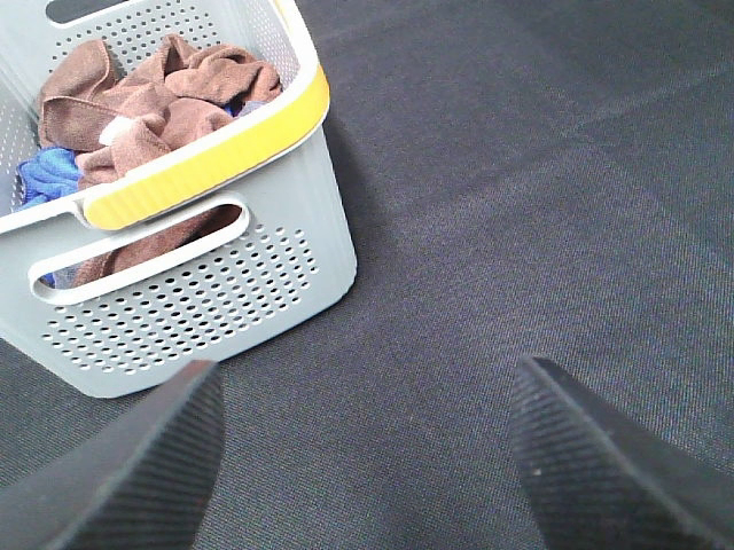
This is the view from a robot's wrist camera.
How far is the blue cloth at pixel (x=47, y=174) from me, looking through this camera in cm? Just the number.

47

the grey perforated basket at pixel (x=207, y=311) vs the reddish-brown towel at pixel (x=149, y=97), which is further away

reddish-brown towel

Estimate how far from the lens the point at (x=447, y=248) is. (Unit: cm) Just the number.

46

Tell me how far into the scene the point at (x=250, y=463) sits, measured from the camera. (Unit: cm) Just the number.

37

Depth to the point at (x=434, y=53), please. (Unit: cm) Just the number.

63

